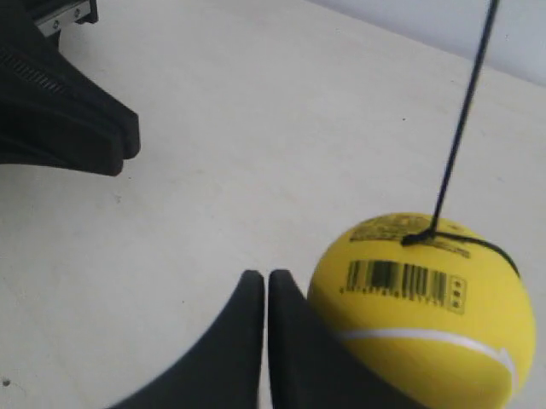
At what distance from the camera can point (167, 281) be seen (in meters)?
0.260

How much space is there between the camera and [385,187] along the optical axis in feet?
1.043

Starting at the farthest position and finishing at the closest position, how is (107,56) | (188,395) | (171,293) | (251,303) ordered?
1. (107,56)
2. (171,293)
3. (251,303)
4. (188,395)

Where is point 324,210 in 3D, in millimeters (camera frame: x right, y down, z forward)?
(38, 17, 301)

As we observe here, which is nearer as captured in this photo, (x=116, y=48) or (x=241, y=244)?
(x=241, y=244)

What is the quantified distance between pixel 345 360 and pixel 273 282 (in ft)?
0.119

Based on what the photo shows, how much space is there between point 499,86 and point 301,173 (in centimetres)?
24.1

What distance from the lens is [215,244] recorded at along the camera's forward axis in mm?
280

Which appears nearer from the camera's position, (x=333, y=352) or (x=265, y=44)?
(x=333, y=352)

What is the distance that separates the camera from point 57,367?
222 millimetres

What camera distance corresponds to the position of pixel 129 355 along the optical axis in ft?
0.740

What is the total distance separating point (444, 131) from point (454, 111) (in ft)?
0.123

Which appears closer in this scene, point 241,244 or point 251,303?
point 251,303

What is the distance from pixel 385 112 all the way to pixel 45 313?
316mm

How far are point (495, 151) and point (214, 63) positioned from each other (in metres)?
0.302

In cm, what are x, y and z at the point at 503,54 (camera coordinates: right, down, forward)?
(24.6, -14.2, 45.1)

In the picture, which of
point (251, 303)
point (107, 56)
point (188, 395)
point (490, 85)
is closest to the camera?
point (188, 395)

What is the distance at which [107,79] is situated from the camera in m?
0.455

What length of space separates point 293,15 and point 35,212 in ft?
1.398

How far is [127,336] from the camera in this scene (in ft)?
0.765

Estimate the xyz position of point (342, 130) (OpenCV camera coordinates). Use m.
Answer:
(0.063, -0.051, 0.375)

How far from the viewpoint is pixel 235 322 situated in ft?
0.284

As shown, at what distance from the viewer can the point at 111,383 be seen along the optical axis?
0.215m
